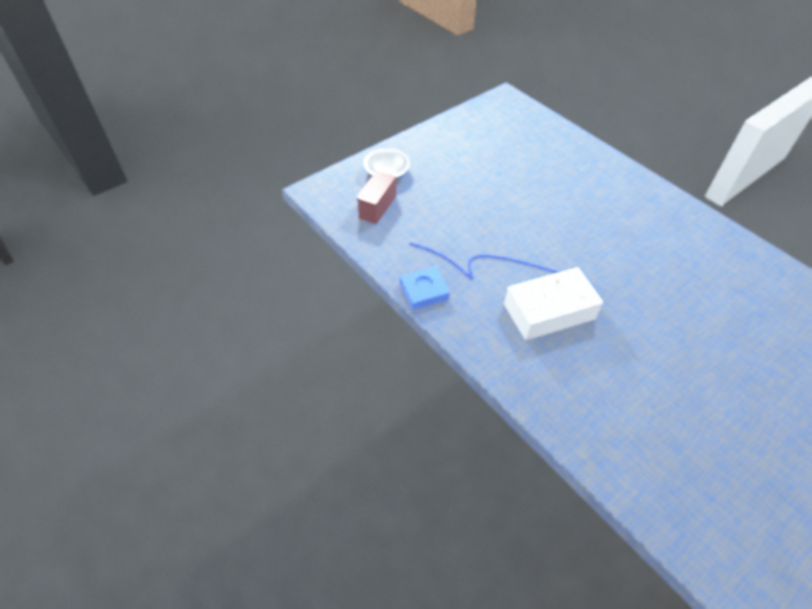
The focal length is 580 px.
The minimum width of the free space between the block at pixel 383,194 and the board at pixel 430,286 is 15.2 centimetres.
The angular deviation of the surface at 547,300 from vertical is 90°.
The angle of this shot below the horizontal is 52°.
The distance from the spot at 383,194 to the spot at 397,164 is 14.9 centimetres.
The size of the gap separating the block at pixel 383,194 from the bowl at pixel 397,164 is 1.0 centimetres.
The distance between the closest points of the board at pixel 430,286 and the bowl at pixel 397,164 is 24.0 centimetres.
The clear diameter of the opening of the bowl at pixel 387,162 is 8.3 centimetres.
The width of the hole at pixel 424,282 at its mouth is 3.1 centimetres.
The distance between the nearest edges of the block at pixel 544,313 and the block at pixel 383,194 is 29.2 centimetres.
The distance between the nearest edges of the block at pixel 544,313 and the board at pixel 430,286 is 9.3 centimetres.
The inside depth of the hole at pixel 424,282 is 0.5 centimetres.
